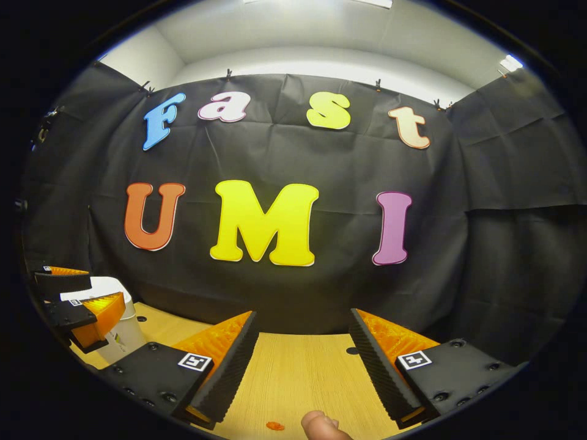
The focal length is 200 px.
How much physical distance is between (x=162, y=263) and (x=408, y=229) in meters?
0.939

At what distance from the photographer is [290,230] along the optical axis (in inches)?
25.03

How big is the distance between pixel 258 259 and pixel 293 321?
11.48 inches

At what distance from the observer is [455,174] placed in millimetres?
646

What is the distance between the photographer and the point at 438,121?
2.308ft

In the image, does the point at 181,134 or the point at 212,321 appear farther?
the point at 181,134

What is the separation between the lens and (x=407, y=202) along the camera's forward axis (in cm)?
66.0

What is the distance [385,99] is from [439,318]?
127.9 centimetres

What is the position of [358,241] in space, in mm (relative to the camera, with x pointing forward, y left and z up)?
(640, -222, -84)

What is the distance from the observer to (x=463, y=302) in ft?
1.711

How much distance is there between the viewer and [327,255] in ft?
2.080

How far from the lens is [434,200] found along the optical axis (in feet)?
2.148

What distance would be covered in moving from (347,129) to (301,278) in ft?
2.346

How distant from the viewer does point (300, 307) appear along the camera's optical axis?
625mm

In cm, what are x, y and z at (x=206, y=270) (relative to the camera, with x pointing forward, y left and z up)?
(61.3, 30.2, -19.4)

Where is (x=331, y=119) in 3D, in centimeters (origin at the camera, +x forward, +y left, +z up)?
(76.4, -16.4, 51.4)

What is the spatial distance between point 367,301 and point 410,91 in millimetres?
1317

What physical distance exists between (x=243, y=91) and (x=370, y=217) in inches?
36.29

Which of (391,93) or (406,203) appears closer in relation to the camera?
(406,203)

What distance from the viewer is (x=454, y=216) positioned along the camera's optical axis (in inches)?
24.87
